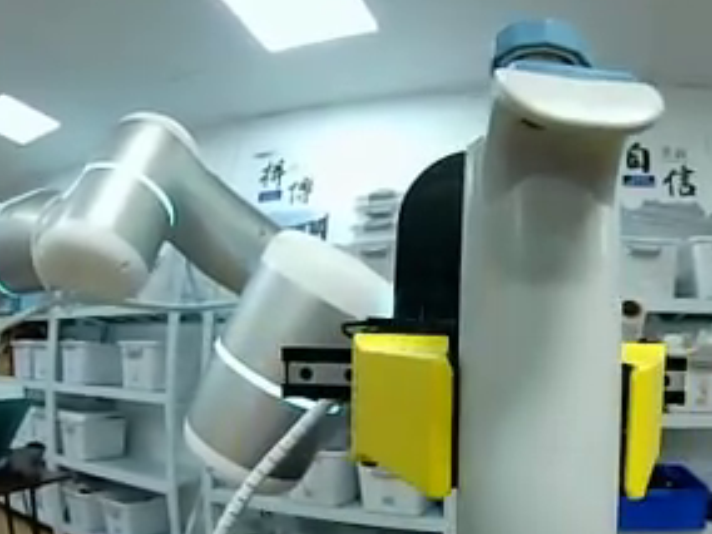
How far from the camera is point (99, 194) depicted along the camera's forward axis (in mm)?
481

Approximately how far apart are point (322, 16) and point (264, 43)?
0.367 m

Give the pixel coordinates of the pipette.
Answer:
(540, 404)

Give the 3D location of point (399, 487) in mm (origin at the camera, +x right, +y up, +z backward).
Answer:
(136, -816, -1862)

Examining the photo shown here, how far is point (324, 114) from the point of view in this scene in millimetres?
3062

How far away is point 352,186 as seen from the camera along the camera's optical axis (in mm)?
2856

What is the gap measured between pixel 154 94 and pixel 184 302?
4.515 feet

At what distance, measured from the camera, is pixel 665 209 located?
2.167 meters

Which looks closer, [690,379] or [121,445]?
[690,379]

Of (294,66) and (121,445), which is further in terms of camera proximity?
(121,445)

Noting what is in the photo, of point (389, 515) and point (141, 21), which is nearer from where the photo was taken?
point (389, 515)

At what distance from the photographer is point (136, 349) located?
2517 mm

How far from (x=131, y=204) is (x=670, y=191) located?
240.9 centimetres

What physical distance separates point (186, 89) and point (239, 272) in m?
2.781

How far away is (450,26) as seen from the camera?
2.270 meters

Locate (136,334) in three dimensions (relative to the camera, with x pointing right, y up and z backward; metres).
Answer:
(-1.447, -0.358, -3.208)

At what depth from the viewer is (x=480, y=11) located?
213.4 cm

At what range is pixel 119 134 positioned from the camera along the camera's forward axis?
52.6 centimetres
